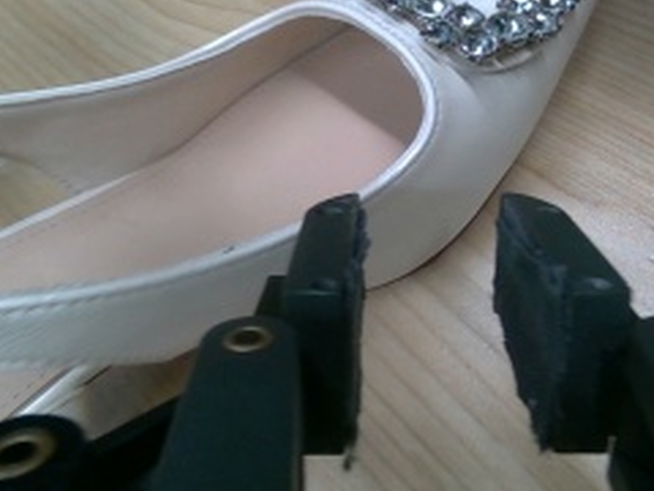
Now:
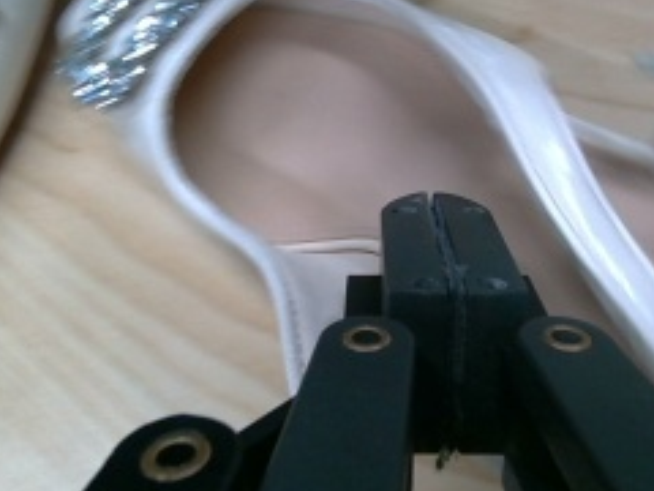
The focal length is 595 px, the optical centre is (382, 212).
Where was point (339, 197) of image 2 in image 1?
out of view
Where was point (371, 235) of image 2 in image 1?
out of view
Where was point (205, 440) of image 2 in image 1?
on the gripper
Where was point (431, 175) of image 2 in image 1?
out of view
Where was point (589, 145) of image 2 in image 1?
out of view
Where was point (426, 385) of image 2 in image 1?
on the gripper
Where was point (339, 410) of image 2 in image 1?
on the gripper
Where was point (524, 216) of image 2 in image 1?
out of view
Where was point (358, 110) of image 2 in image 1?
out of view
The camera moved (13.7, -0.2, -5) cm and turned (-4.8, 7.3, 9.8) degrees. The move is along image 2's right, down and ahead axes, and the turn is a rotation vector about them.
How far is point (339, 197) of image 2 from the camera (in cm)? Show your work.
In image 1: out of view, so can't triangulate
Depth: about 16.8 cm
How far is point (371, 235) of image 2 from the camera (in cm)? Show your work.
In image 1: out of view, so can't triangulate
Depth: about 16.3 cm
